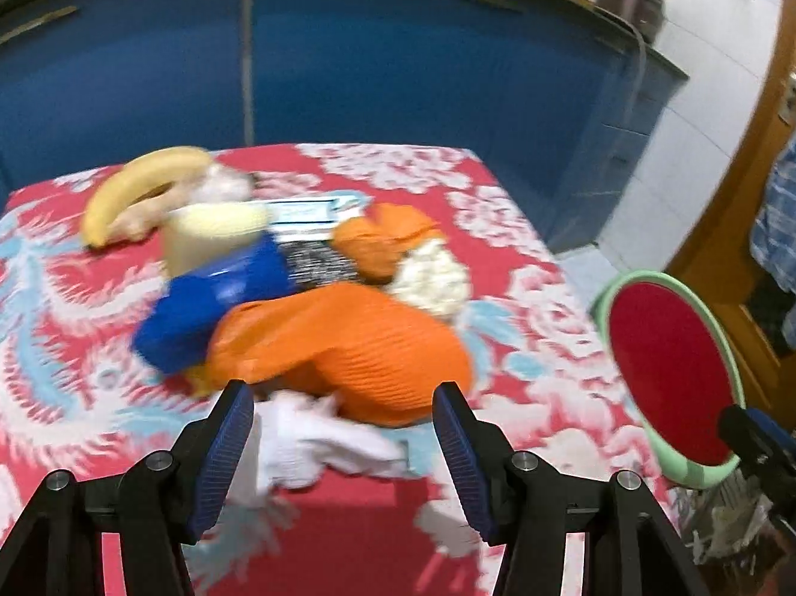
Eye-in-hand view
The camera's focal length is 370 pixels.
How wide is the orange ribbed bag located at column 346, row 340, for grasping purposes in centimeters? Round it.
5cm.
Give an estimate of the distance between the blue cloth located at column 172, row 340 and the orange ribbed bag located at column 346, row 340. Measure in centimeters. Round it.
7cm.
